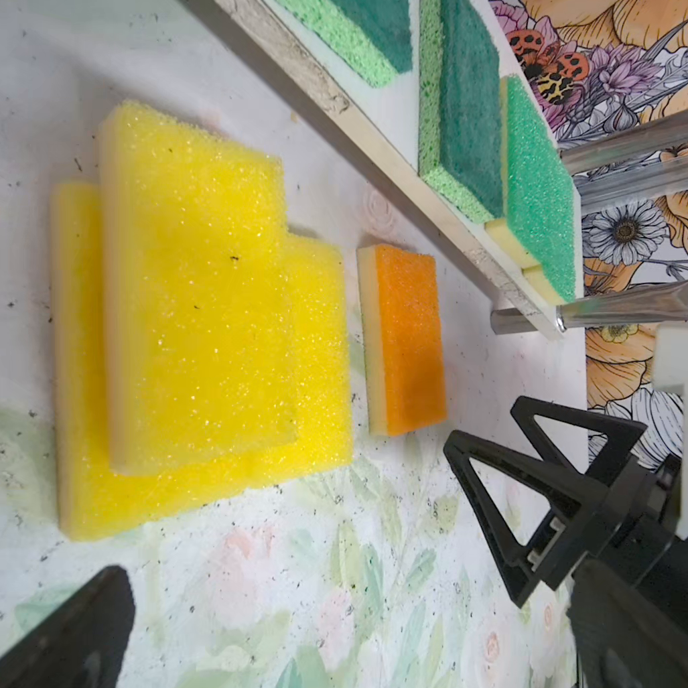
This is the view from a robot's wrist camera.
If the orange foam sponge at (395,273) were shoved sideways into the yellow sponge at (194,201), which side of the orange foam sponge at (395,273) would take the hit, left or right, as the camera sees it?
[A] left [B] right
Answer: [A]
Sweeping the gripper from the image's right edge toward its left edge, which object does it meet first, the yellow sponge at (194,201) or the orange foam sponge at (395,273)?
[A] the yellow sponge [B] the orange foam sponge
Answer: [B]
